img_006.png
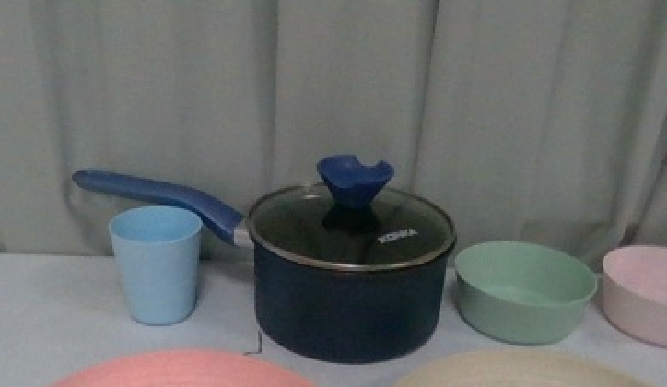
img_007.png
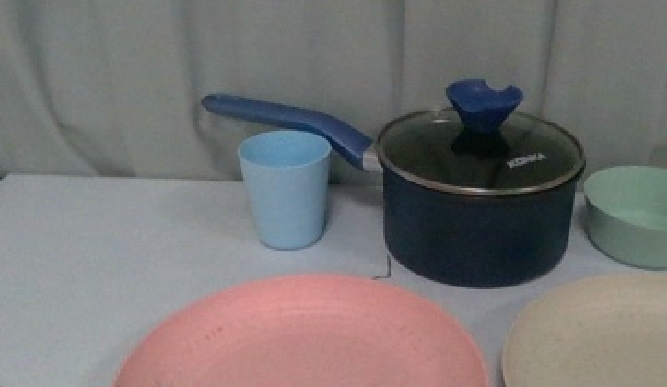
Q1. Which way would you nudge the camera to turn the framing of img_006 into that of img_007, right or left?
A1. left

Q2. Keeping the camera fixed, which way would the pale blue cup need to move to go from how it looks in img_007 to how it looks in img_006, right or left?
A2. left

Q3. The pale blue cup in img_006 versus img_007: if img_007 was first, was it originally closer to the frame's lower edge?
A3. no

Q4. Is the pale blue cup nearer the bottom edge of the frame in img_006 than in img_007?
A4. yes

